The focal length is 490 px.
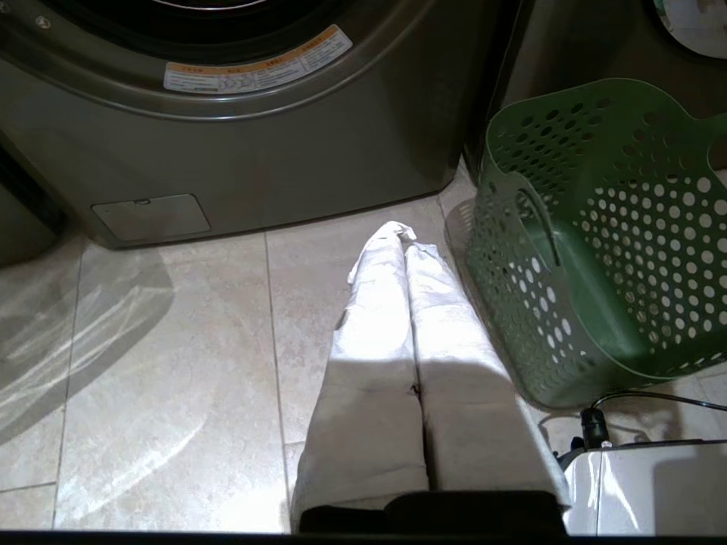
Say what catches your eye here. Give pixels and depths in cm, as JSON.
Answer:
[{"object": "basket", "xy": [630, 250], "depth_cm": 78.2}]

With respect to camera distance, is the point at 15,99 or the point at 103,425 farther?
the point at 103,425

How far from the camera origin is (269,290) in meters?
0.861

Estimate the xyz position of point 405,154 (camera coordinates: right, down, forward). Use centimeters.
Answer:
(6.8, -19.3, 80.9)

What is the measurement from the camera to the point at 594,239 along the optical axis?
85.5cm

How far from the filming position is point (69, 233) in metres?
0.906

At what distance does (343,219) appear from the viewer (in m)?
0.926

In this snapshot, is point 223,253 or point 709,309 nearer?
point 709,309

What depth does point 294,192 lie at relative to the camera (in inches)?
32.55

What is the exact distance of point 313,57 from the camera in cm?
63.9

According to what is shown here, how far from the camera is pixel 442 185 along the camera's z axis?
0.920 m

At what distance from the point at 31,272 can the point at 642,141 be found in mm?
1026

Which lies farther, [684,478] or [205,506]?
[205,506]

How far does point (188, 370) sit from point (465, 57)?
2.063 feet

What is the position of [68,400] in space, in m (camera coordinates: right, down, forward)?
(-0.470, 0.203, 0.772)

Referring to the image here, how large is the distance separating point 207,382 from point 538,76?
2.245 feet

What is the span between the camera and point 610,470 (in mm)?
499

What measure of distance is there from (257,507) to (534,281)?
1.632 ft
